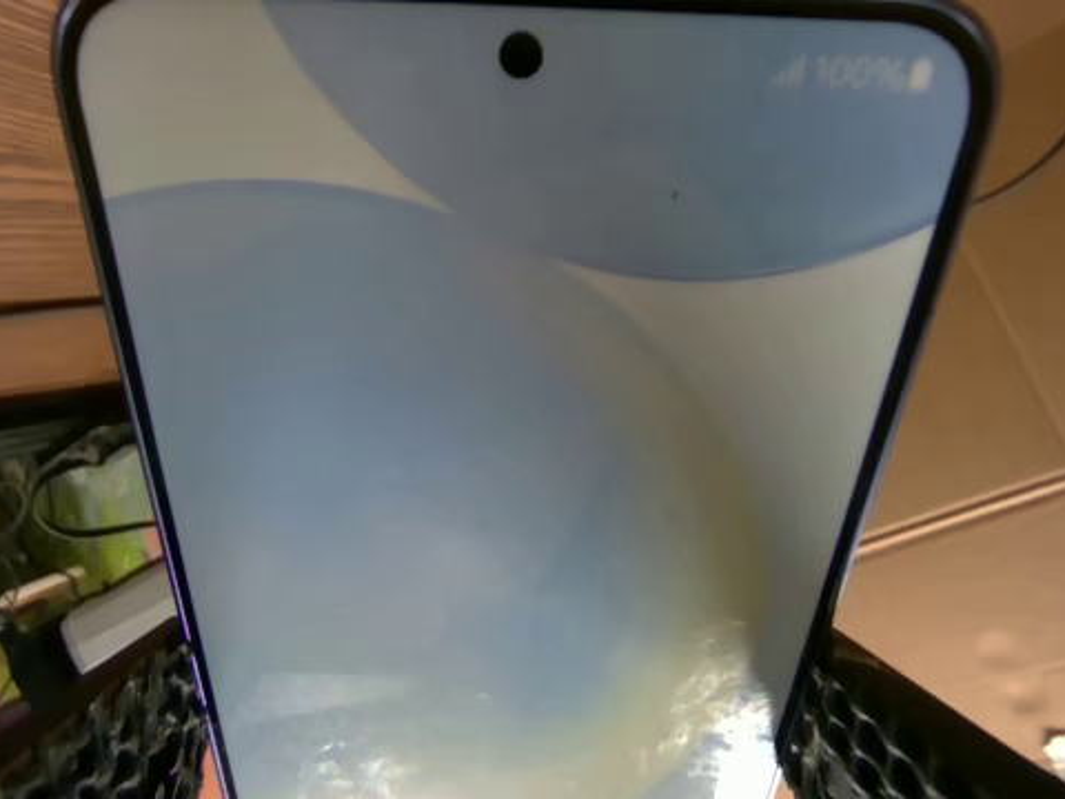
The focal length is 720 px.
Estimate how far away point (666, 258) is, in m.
0.064
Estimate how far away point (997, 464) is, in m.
0.799
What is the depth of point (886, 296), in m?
0.064
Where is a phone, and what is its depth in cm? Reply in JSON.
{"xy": [522, 243], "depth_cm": 6.4}
